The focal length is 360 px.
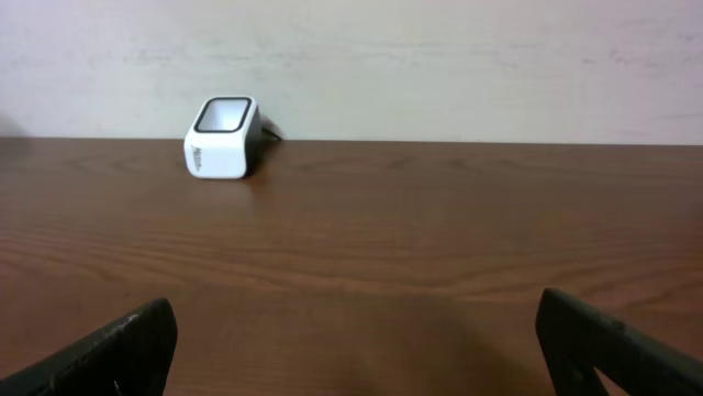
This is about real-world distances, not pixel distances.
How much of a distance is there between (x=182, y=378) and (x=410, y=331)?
0.563 ft

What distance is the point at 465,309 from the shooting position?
0.980 ft

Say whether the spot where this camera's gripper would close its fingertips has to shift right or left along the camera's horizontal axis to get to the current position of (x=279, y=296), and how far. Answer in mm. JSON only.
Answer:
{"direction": "left", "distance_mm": 61}

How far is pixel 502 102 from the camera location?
56.1 cm

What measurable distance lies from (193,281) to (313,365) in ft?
0.495

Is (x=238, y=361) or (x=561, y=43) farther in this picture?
(x=561, y=43)

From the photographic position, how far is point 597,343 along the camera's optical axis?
7.3cm

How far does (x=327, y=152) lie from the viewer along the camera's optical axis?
0.574m

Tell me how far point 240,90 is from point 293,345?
0.450 metres

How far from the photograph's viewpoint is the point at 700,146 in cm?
55.1

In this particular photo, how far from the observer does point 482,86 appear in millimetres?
550

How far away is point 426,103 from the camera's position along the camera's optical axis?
1.878 ft

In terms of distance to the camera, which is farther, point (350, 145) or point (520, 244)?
point (350, 145)

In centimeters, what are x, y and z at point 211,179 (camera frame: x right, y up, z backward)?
(-19.6, 2.4, -51.0)

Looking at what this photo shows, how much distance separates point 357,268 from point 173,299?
0.170 meters

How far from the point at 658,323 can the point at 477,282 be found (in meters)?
0.137

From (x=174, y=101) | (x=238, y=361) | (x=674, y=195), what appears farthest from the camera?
(x=174, y=101)

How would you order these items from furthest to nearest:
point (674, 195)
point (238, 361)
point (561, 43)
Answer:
point (561, 43), point (674, 195), point (238, 361)

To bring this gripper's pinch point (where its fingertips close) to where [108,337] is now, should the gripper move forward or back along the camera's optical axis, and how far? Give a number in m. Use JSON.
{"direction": "back", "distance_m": 0.023}

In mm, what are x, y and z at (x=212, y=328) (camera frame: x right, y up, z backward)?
(-111, -108, -291)

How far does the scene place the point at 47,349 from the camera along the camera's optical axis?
278 millimetres

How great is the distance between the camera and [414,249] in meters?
0.366

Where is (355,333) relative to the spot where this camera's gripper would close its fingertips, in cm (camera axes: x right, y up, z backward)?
(0.6, -7.4, -18.7)

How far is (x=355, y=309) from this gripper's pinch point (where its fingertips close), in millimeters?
217

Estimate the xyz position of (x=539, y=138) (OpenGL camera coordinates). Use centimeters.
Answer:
(31.5, 9.6, -58.3)

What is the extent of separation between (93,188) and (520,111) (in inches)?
25.53

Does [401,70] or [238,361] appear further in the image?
[401,70]
